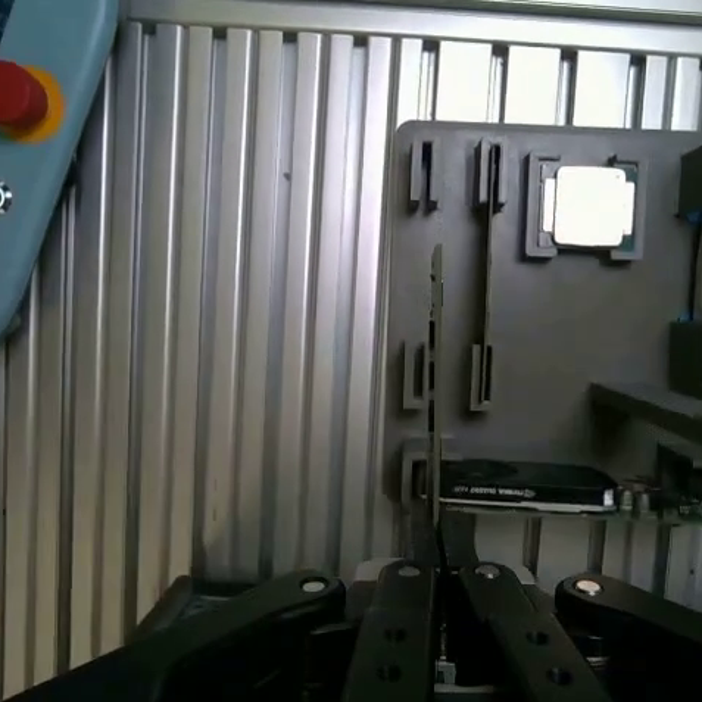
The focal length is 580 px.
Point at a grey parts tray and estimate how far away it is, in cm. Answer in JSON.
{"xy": [545, 320], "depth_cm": 33.0}
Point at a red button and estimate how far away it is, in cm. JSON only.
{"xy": [9, 96], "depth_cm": 26.7}
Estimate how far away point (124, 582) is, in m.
0.34
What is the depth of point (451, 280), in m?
0.33
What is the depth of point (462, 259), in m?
0.33
